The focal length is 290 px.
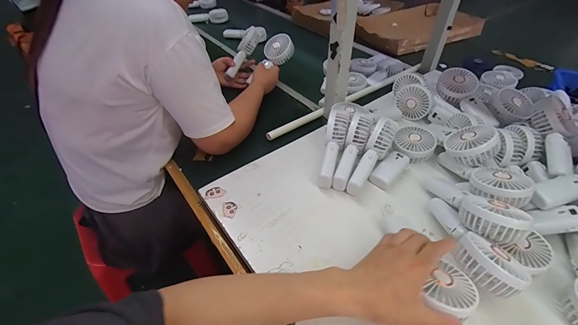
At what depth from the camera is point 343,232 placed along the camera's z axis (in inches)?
19.44

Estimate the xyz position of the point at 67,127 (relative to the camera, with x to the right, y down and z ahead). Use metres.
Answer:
(-0.433, -0.069, 0.556)

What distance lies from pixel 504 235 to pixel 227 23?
60.15 inches

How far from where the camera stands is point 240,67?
89.9 cm

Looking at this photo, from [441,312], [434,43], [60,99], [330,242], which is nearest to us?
[441,312]

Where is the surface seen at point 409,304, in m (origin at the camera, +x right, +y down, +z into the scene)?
(0.135, 0.159, 0.319)

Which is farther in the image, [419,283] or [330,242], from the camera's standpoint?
[330,242]

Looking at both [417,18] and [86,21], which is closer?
[86,21]

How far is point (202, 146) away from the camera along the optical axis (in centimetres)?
63.7

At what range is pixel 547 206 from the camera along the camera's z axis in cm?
46.7

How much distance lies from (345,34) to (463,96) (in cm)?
34.1

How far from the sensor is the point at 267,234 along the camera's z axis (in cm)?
48.9

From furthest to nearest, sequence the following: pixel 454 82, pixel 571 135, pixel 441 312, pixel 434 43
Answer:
pixel 434 43 → pixel 454 82 → pixel 571 135 → pixel 441 312

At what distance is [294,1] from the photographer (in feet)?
5.305

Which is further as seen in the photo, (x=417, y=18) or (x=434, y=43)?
(x=417, y=18)

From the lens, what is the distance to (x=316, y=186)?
0.566 meters

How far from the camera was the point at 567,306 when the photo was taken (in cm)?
39.2

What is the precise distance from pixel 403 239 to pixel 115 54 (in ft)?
1.811

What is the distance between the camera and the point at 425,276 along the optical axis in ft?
1.074

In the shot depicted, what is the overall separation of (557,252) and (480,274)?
0.740ft

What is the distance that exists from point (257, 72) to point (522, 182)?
2.122 ft

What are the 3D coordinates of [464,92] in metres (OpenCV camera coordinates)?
(0.431, -0.172, 0.700)

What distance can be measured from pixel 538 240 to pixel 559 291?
3.17 inches
